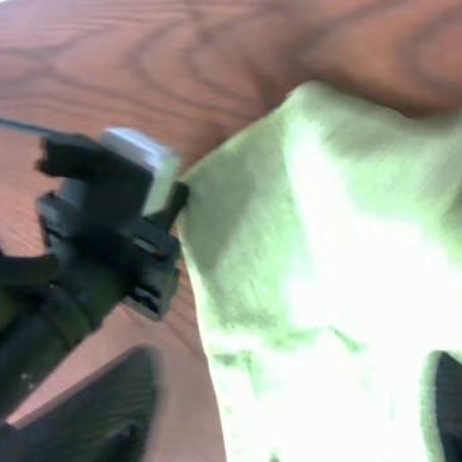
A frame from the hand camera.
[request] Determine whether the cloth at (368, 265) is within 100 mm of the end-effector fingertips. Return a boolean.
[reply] False
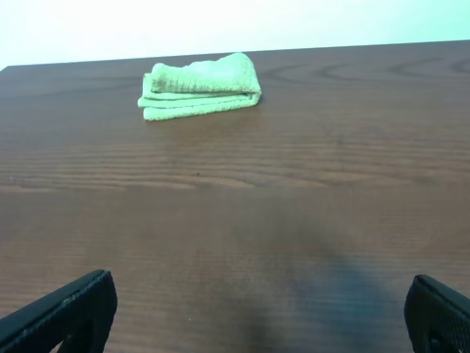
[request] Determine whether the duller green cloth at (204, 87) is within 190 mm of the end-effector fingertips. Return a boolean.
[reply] False
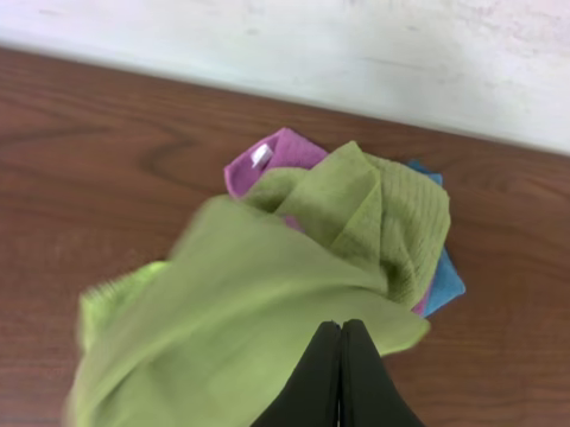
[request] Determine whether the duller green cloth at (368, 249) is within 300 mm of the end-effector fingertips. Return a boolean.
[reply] True
